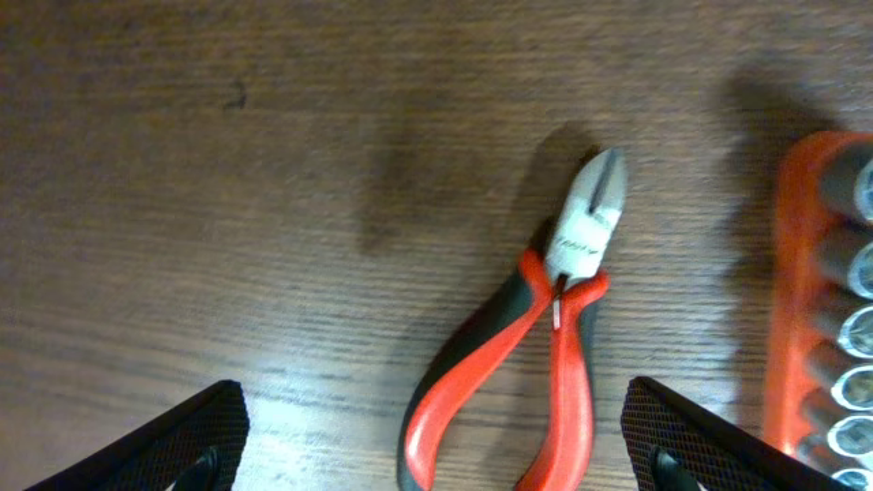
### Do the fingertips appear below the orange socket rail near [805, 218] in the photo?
Yes.

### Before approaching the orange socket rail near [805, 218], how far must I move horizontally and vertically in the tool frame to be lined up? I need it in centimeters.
8.1 centimeters right, 3.6 centimeters up.

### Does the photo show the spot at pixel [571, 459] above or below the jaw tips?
Below.

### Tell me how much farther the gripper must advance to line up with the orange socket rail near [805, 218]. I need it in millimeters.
18 millimeters.

